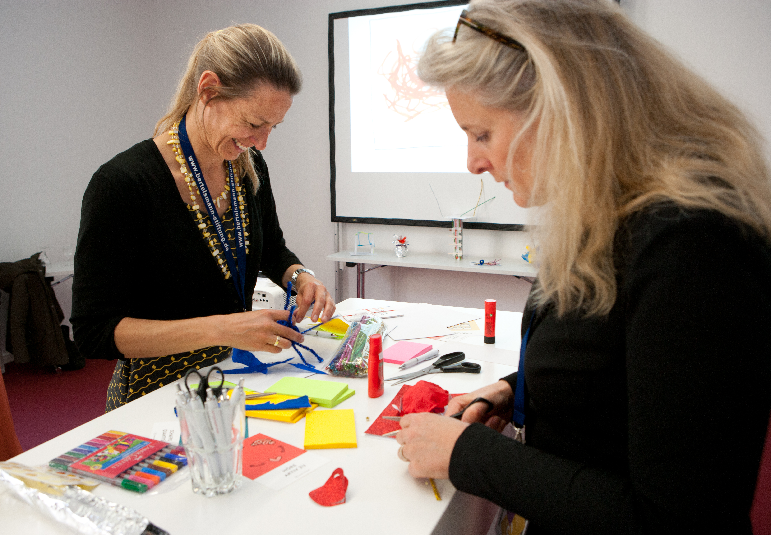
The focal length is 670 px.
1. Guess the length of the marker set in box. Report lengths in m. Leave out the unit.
0.182
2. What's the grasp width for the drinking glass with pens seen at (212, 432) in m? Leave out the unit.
0.075
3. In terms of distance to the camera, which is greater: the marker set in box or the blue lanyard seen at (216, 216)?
blue lanyard
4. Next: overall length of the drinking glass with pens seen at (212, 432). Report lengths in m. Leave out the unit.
0.155
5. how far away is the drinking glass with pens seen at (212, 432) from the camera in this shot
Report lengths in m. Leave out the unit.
0.820
